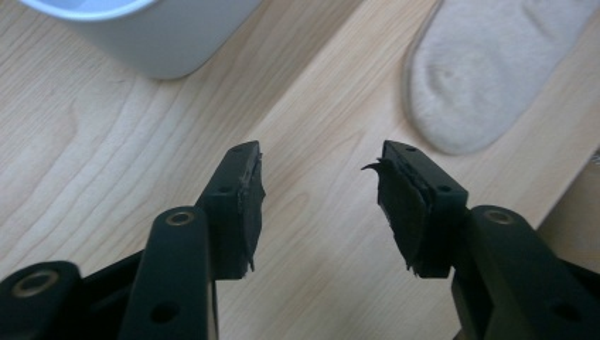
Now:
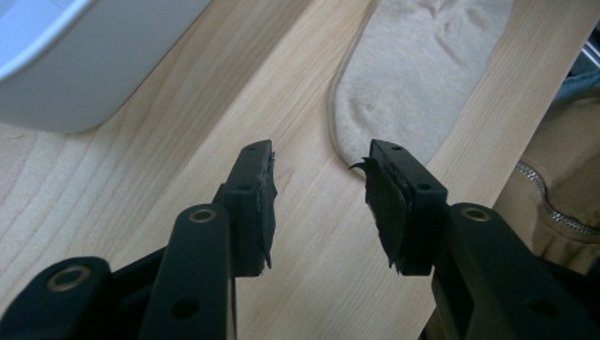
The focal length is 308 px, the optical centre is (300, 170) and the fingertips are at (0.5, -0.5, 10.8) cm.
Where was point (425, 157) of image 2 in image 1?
[499, 131]
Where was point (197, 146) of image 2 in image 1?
[274, 102]
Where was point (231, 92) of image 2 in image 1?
[310, 53]
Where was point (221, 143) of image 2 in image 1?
[297, 101]
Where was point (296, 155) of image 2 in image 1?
[367, 118]
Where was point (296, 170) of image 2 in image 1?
[366, 133]
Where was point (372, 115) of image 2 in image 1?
[449, 82]
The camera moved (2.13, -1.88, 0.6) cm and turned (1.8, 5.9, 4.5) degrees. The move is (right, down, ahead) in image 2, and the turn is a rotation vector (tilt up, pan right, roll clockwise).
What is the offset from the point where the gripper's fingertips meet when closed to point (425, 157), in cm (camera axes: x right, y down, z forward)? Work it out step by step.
In image 1: (499, 131)
Lens distortion: small
With the camera's turn undone = (499, 131) rotated by (-1.8, -5.9, -4.5) degrees = (453, 129)
Shift in x = 453 - 425 = 28 px
Pixels from centre = 453 - 300 = 153 px
Depth = (focal length · move right - pixels from centre · move ahead) / shift = (308 · 2.13 - 153 · 0.6) / 28 = (656.04 - 91.8) / 28 = 564.24 / 28 = 20.2 cm
Right of the camera = (x - centre x) · depth / focal length = (425 - 300) · 20.2 / 308 = 8.2 cm
Down from the camera = (y - centre y) · depth / focal length = (157 - 170) · 20.2 / 308 = -0.9 cm
Offset = (right, down, depth) - fingertips = (8.2, -0.9, 20.2) - (0.5, -0.5, 10.8) = (7.7, -0.4, 9.4) cm
Would closing now pinch that exact spot? no
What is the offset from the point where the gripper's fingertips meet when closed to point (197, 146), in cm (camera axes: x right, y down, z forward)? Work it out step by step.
In image 1: (274, 102)
Lens distortion: small
With the camera's turn undone = (274, 102) rotated by (-1.8, -5.9, -4.5) degrees = (237, 115)
Shift in x = 237 - 197 = 40 px
Pixels from centre = 237 - 300 = -63 px
Depth = (focal length · move right - pixels from centre · move ahead) / shift = (308 · 2.13 - (-63) · 0.6) / 40 = (656.04 - (-37.8)) / 40 = 693.84 / 40 = 17.3 cm
Right of the camera = (x - centre x) · depth / focal length = (197 - 300) · 17.3 / 308 = -5.8 cm
Down from the camera = (y - centre y) · depth / focal length = (146 - 170) · 17.3 / 308 = -1.3 cm
Offset = (right, down, depth) - fingertips = (-5.8, -1.3, 17.3) - (0.5, -0.5, 10.8) = (-6.3, -0.8, 6.5) cm
Would closing now pinch that exact spot? no
